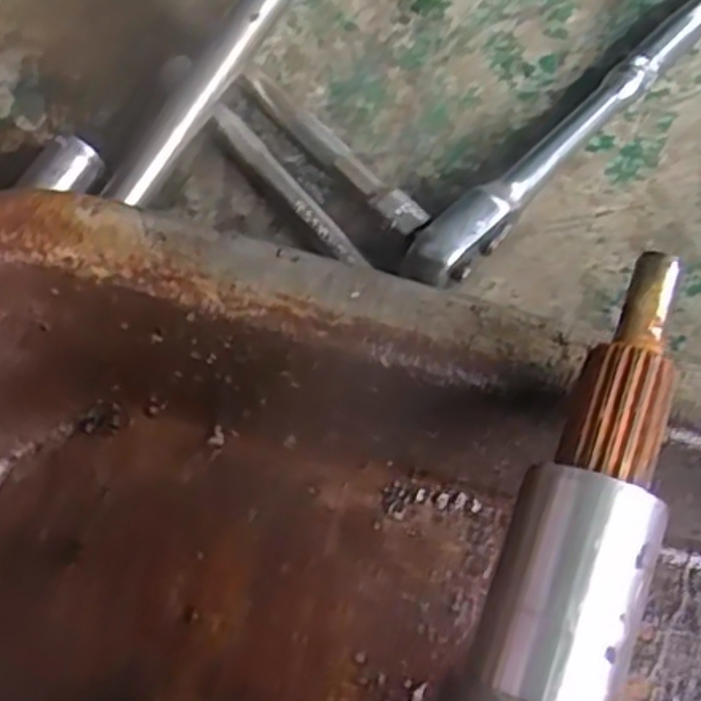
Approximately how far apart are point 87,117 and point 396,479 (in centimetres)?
18.7

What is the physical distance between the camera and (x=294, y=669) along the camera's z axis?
10.87 inches

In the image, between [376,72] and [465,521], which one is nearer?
[465,521]

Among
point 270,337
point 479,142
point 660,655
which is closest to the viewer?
point 270,337

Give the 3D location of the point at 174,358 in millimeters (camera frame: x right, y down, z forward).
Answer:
(-48, 2, 243)

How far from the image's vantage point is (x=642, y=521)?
16.3cm

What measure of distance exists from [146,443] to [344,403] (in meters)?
0.09

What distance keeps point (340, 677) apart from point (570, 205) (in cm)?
18.5

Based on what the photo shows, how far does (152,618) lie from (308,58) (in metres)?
0.22

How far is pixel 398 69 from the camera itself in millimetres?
356

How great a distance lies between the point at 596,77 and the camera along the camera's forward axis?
1.120ft

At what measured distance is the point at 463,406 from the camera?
0.21 meters

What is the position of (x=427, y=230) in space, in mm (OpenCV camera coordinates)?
(26, -41, 301)

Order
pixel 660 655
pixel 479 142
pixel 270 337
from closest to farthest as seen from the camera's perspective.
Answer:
pixel 270 337
pixel 660 655
pixel 479 142

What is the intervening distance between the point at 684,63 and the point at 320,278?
0.21m

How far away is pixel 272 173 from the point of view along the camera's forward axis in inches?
12.76

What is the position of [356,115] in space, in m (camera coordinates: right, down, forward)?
(0.002, -0.093, 0.350)

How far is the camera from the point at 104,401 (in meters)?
0.29

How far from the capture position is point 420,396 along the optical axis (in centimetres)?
21.4

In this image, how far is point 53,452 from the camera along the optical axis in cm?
29.3

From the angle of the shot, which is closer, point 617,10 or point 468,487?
point 468,487

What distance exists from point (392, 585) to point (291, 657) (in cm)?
3.8

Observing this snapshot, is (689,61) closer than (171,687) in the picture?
No
